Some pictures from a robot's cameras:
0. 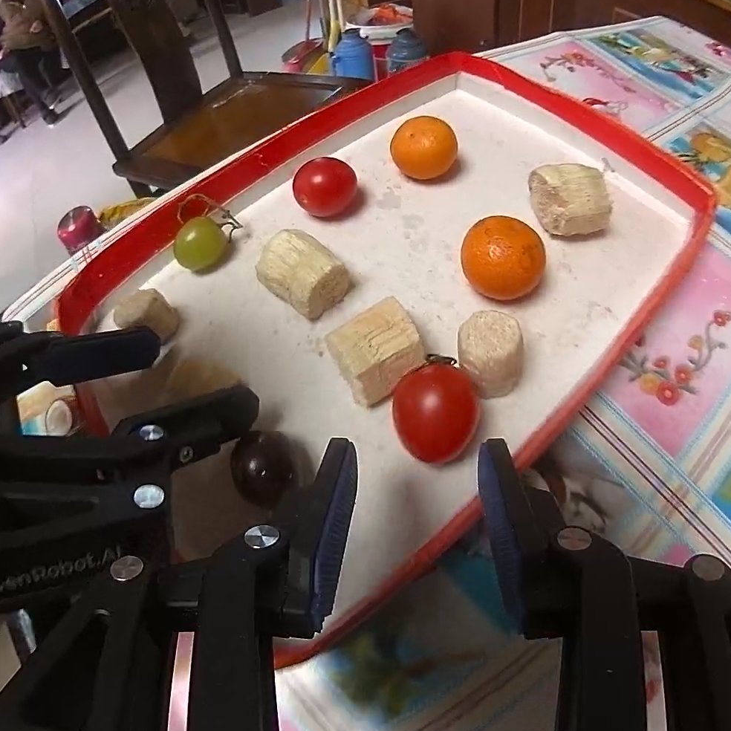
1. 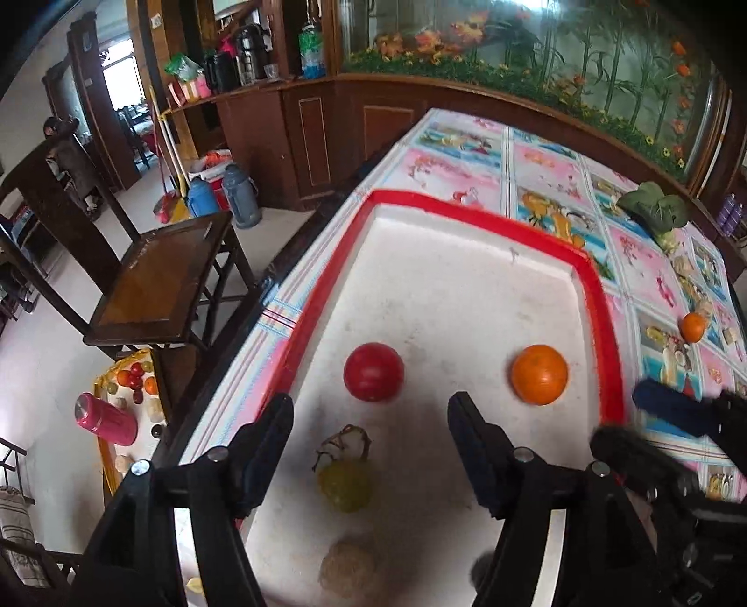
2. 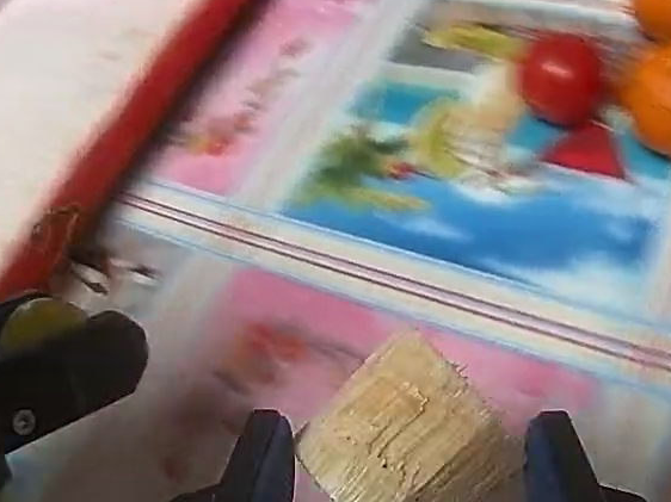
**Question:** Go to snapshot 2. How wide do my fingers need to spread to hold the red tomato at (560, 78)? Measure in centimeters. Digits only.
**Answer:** 3.0

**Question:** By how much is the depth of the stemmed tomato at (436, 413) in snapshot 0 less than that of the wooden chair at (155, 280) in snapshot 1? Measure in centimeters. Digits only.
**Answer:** 43.6

